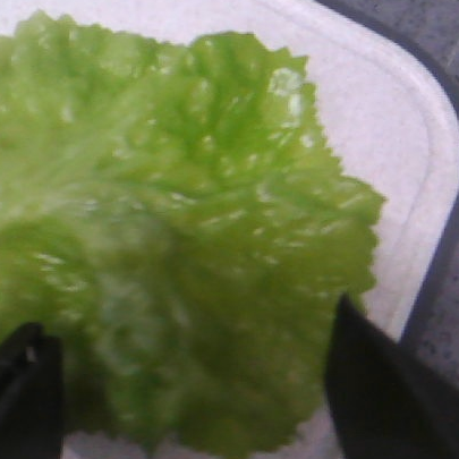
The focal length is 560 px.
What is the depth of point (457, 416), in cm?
7.5
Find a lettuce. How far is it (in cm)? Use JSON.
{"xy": [116, 243], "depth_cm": 12.0}
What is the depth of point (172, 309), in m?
0.12
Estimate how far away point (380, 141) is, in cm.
16.6
